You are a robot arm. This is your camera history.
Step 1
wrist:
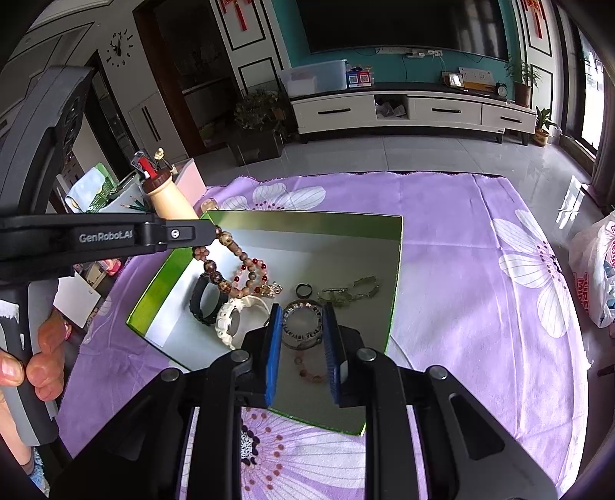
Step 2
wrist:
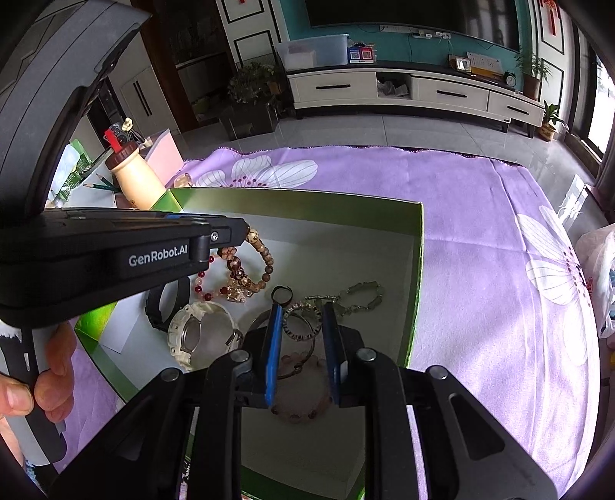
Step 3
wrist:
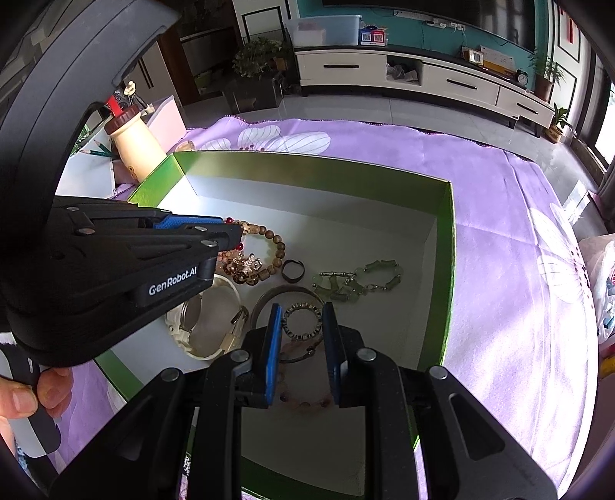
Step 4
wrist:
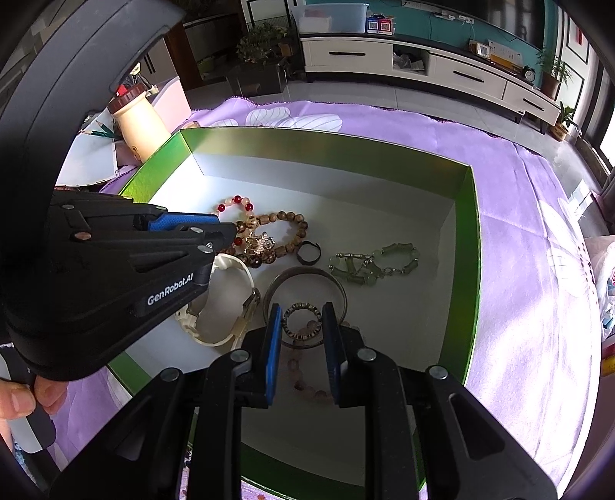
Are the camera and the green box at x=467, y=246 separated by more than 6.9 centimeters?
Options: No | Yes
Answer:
Yes
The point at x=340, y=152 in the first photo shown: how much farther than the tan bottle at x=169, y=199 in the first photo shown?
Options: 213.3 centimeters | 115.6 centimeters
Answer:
115.6 centimeters
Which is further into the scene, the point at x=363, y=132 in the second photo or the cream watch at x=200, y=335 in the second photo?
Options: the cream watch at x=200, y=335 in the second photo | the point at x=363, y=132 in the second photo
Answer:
the point at x=363, y=132 in the second photo
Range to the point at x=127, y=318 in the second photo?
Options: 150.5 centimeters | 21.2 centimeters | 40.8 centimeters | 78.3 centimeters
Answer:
21.2 centimeters
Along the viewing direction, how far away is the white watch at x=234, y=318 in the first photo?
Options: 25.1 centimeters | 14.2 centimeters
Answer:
25.1 centimeters
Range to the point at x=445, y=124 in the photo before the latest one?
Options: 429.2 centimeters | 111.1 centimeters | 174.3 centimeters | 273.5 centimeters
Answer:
111.1 centimeters
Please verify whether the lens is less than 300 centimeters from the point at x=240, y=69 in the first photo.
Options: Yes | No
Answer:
Yes
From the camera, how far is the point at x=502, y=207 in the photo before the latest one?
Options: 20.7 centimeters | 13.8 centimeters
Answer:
20.7 centimeters
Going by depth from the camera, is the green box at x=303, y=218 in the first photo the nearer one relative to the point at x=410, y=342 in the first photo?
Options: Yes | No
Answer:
No
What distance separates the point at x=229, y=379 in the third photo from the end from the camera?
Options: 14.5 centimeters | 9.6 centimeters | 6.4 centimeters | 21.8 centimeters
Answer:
6.4 centimeters
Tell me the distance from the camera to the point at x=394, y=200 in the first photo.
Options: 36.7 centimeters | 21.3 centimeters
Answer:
36.7 centimeters
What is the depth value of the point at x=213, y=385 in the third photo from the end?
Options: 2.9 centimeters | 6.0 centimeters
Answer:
6.0 centimeters
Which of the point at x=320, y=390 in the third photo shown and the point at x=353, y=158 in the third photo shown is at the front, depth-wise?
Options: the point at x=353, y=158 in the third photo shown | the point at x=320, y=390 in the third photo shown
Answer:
the point at x=320, y=390 in the third photo shown
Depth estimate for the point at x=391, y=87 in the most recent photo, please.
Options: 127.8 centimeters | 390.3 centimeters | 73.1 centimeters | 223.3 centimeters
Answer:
127.8 centimeters
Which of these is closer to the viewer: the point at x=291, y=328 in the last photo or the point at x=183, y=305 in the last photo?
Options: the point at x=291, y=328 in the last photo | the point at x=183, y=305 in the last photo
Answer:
the point at x=183, y=305 in the last photo
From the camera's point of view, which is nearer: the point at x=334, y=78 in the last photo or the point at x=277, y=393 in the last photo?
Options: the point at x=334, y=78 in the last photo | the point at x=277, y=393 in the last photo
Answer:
the point at x=277, y=393 in the last photo
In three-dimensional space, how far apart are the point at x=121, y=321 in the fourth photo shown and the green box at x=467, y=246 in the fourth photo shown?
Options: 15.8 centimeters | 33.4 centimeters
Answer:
15.8 centimeters
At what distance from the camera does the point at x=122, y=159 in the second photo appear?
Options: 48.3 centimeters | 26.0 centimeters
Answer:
26.0 centimeters
